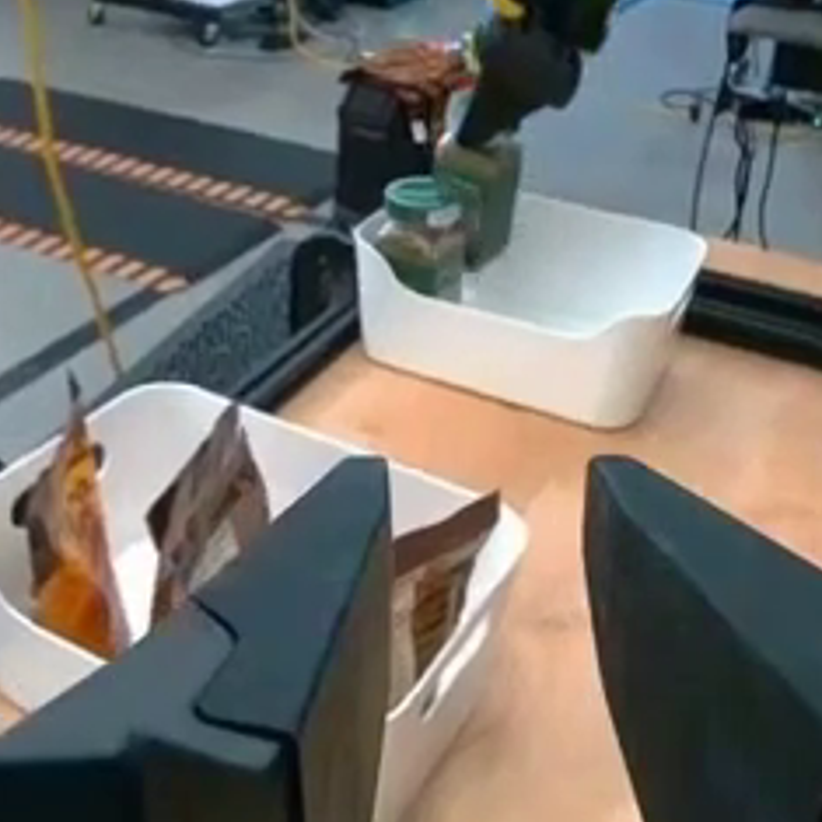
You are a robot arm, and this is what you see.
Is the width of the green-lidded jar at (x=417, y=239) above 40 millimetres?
yes
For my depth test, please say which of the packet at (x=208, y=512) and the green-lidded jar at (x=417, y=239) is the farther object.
the green-lidded jar
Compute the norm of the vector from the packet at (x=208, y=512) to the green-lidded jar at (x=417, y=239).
315 millimetres
